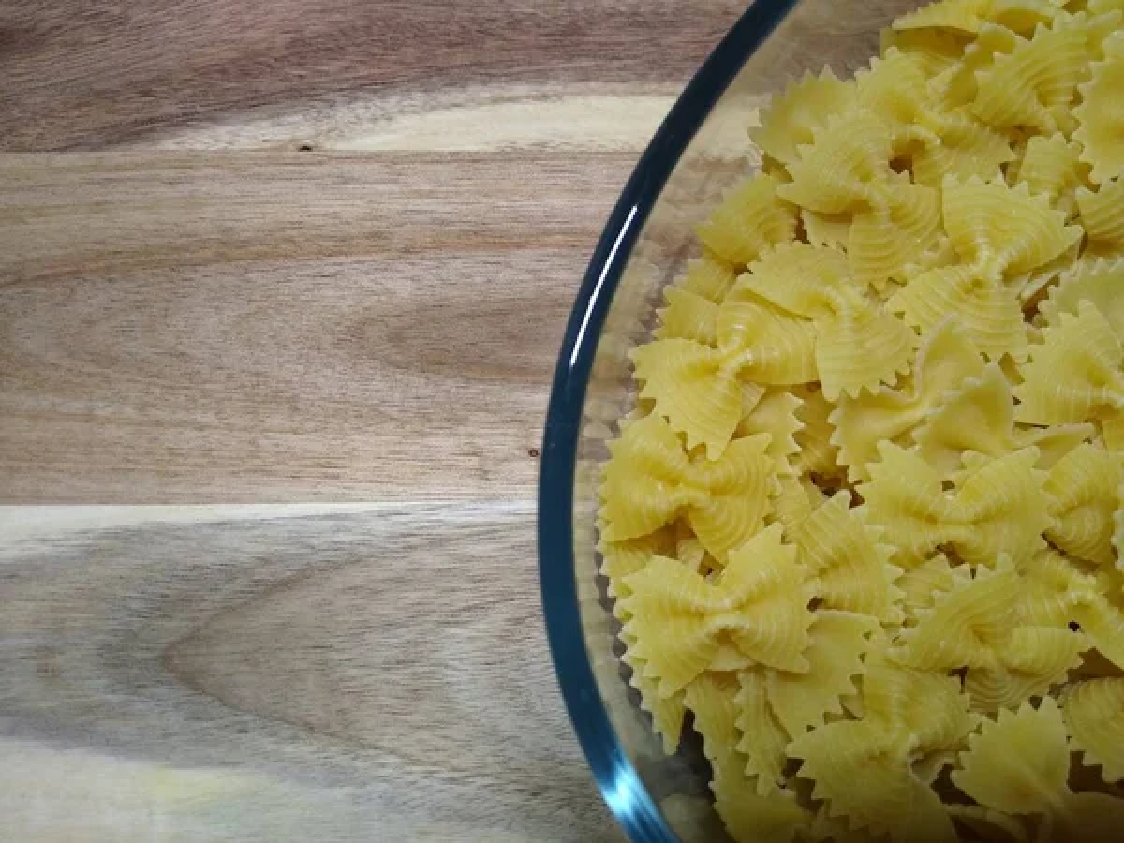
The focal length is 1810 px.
Q1. Longest visible extent of the bow tie pasta piece seen at column 720, row 611? In m, please. Answer in a sentence.
A1. The longest measurement of the bow tie pasta piece seen at column 720, row 611 is around 0.037 m.

Q2. Roughly how long would you say the yellow pasta seen at column 961, row 514 is? In m, please. Answer in a sentence.
A2. At full length, the yellow pasta seen at column 961, row 514 measures close to 0.037 m.

Q3. Compute the depth of the bow tie pasta piece seen at column 720, row 611 in camera coordinates. In m, please. Answer in a sentence.
A3. The camera depth at the bow tie pasta piece seen at column 720, row 611 is 0.357 m.

Q4. Along the viewing direction, how far away is the yellow pasta seen at column 961, row 514? In m, please. Answer in a sentence.
A4. Relative to the camera, the yellow pasta seen at column 961, row 514 sits at a depth of 0.367 m.

